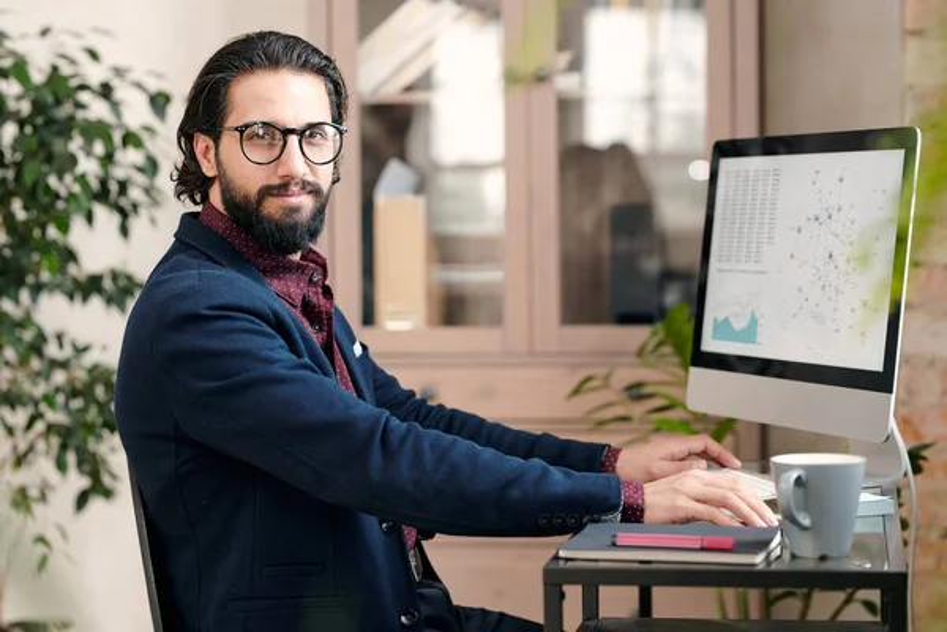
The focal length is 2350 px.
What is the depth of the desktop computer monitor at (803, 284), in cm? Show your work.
Endpoints: (829, 131), (797, 429)
Real span: about 37.2 cm
Span in pixels = sqrt((829 - 797)^2 + (429 - 131)^2) = 300 px
Distance from the camera = focal length * real span / span in pixels = 2350 * 37.2 / 300 = 291.4 cm
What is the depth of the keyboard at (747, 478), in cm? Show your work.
Endpoints: (710, 468), (772, 500)
Real span: about 8.2 cm
Span in pixels = sqrt((772 - 710)^2 + (500 - 468)^2) = 70 px
Distance from the camera = focal length * real span / span in pixels = 2350 * 8.2 / 70 = 275.3 cm
